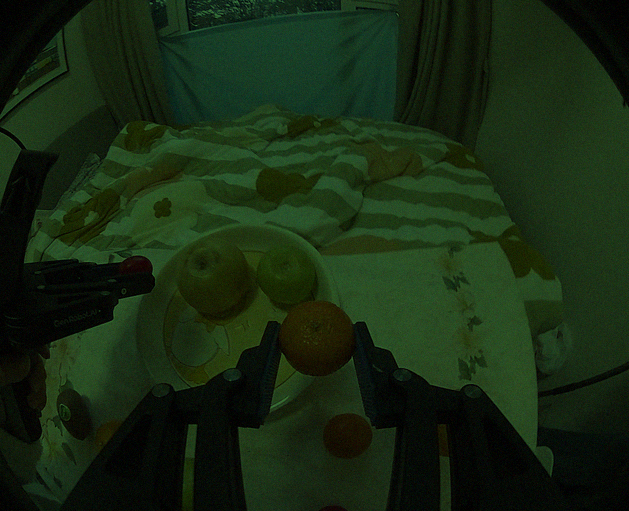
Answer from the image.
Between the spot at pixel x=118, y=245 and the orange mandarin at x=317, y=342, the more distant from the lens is the spot at pixel x=118, y=245.
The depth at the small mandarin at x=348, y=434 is 0.141 m.
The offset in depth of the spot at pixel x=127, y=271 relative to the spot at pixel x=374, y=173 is -0.486 m.
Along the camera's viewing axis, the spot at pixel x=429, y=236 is 0.473 m out.
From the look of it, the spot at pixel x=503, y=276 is 0.231 m from the camera.
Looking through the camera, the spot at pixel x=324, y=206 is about 0.502 m away.
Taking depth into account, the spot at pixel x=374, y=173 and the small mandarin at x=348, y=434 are 0.662 m apart.
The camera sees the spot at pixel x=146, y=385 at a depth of 0.182 m.
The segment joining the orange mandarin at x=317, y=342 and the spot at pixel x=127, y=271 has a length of 0.183 m.
